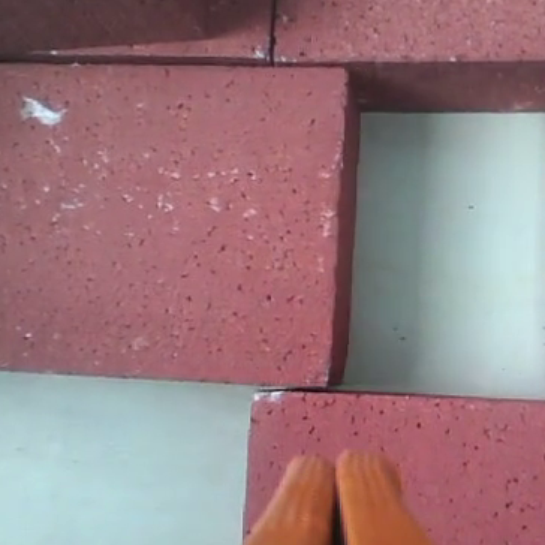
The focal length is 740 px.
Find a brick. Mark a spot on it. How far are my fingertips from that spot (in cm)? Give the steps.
Where the fingertips would meet: pixel (338, 509), depth ≈ 12.0 cm
Brick: pixel (136, 220), depth ≈ 27.4 cm
Forward = object depth - fingertip depth = 27.4 - 12.0 = 15.4 cm
Right of the fingertips ≈ -7.5 cm
Down from the fingertips ≈ -6.6 cm
Straight-line distance = √(forward² + right² + down²) = √(15.4² + (-7.5)² + (-6.6)²) = 18.4 cm
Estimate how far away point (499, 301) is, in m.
0.30
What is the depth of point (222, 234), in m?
0.27
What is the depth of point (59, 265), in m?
0.28
